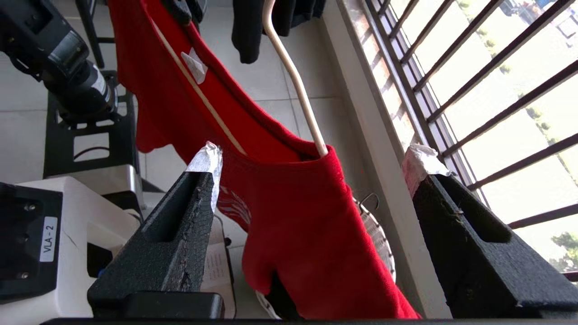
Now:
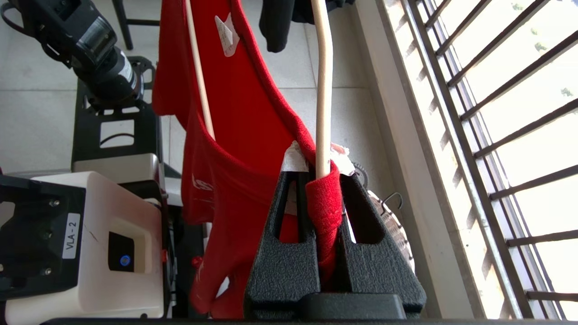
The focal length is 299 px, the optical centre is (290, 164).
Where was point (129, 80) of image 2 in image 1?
[102, 93]
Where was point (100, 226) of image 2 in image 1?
[78, 231]
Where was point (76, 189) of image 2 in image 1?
[53, 194]
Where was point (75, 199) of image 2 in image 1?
[52, 204]
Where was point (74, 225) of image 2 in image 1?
[51, 229]
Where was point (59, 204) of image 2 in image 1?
[35, 209]
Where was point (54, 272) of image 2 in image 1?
[31, 276]
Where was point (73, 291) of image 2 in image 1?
[52, 295]
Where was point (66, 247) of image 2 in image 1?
[43, 250]
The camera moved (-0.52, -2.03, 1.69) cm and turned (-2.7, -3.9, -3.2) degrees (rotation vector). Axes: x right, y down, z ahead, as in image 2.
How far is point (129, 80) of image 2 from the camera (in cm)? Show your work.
In image 1: (102, 93)
Lens distortion: small
With the camera's turn undone = (102, 93) rotated by (2.7, 3.9, 3.2) degrees = (132, 71)
Shift in y = 71 − 80 = -9 px, too small to triangulate
Depth by eye ≈ 50.4 cm
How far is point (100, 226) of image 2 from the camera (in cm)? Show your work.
In image 1: (78, 231)
Lens distortion: small
With the camera's turn undone = (78, 231) rotated by (2.7, 3.9, 3.2) degrees = (106, 203)
Shift in y = 203 − 226 = -23 px
Pixels from centre = 203 − 164 = 39 px
Depth = (focal length × move down − pixels from centre × move ahead) / shift = (299 × (-2.03) − 39 × 1.69) / (-23) = (-606.97 − 65.91) / (-23) = -672.88 / (-23) = 29.3 cm
